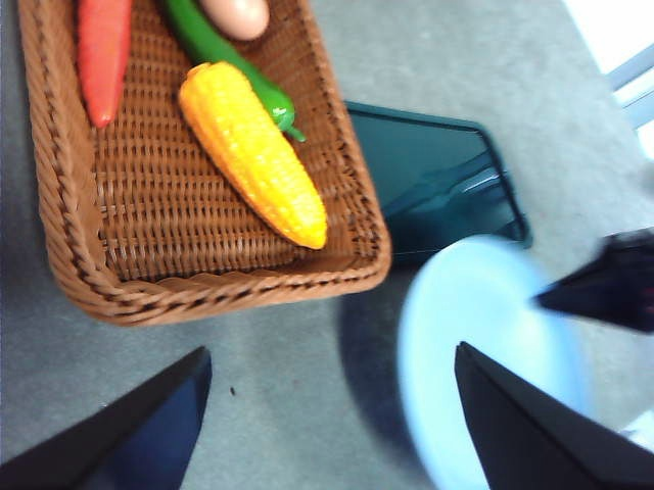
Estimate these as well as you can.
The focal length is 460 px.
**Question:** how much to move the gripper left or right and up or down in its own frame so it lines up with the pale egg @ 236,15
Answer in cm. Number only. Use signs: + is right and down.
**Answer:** (-7.5, -11.1)

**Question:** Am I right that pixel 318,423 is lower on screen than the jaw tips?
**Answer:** yes

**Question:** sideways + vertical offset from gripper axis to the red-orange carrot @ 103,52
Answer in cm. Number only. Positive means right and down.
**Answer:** (-13.8, -8.2)

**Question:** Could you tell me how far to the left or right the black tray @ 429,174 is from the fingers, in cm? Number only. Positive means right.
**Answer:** 9.7

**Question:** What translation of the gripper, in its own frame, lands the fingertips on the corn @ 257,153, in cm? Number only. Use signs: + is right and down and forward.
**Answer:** (-5.0, -2.3, 19.1)

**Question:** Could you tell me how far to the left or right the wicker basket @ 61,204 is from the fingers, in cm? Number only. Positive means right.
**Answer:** -12.3

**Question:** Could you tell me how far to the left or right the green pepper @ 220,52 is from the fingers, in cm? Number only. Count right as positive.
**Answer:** -8.3

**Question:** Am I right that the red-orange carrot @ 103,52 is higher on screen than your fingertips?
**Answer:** yes

